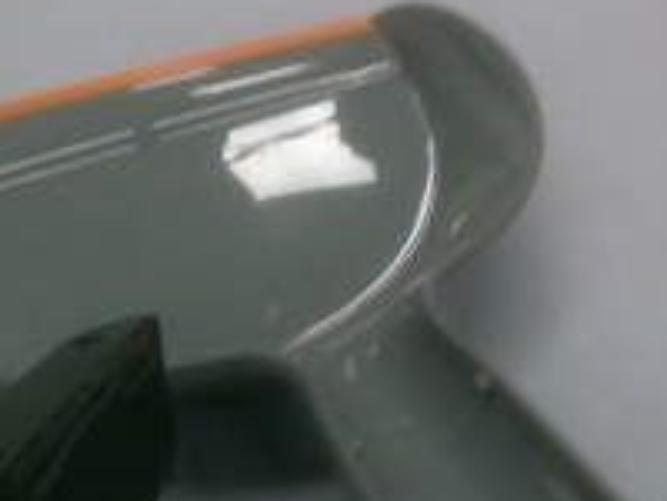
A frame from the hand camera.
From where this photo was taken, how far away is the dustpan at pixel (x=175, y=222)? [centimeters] 18.9 cm
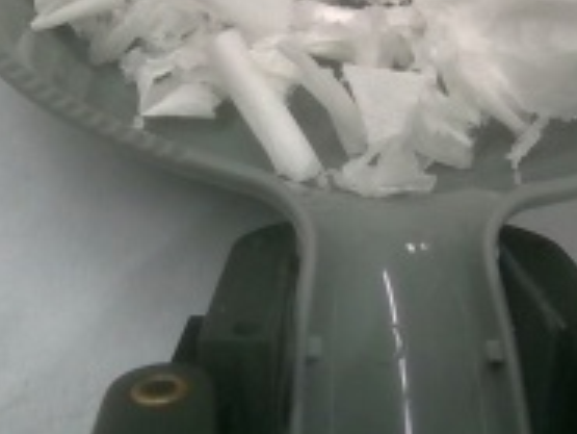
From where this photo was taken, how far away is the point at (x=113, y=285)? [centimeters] 12.1 cm
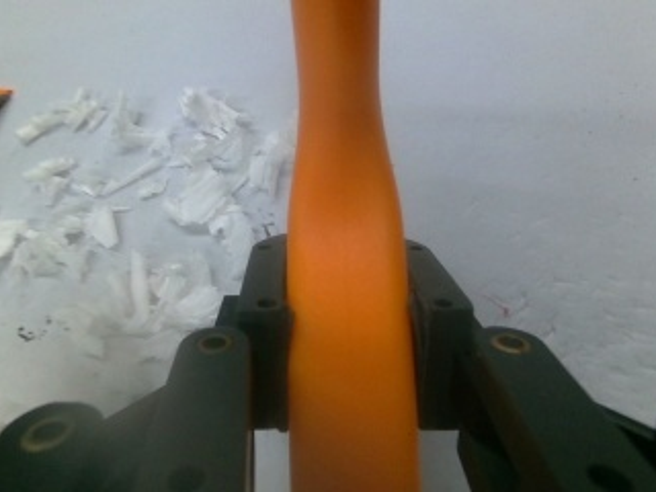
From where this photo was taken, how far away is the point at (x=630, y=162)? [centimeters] 17.8 cm
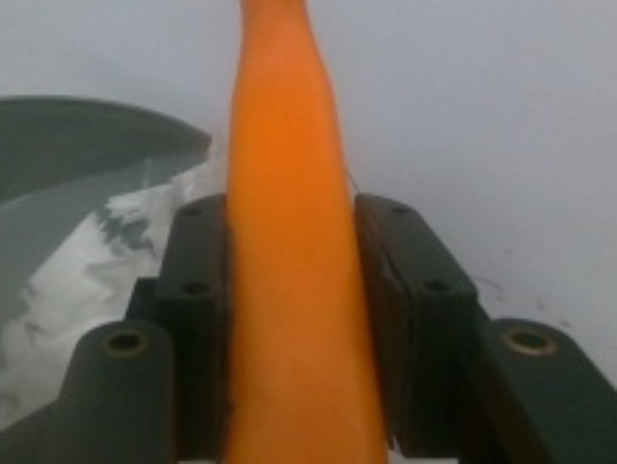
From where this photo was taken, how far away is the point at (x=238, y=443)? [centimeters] 7.8 cm
